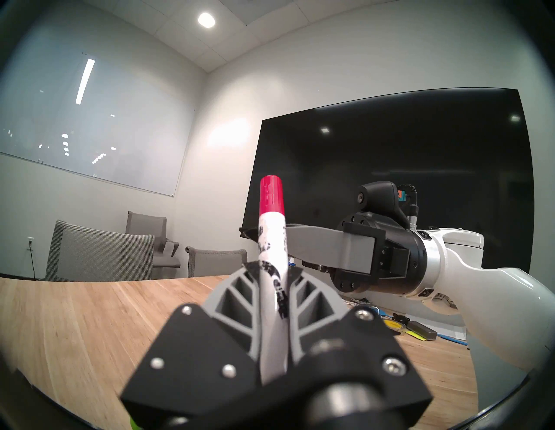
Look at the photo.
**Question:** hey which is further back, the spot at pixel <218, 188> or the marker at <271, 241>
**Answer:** spot at pixel <218, 188>

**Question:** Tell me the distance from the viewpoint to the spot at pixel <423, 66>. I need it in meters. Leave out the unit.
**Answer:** 1.10

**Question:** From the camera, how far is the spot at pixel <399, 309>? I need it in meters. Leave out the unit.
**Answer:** 1.01

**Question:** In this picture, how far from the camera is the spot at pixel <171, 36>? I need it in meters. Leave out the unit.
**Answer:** 2.08

